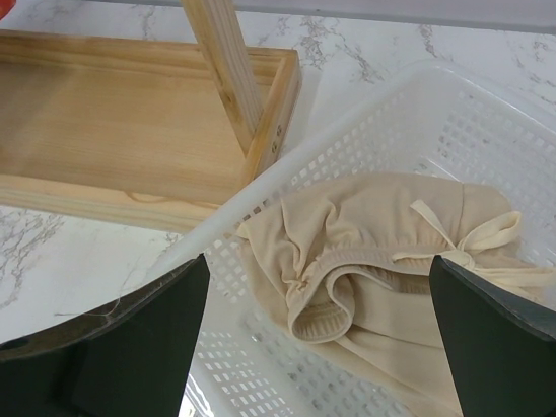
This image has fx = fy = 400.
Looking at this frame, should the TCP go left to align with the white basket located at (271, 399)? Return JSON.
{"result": true}
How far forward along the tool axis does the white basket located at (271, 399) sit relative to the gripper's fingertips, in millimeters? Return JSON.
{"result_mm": 10}
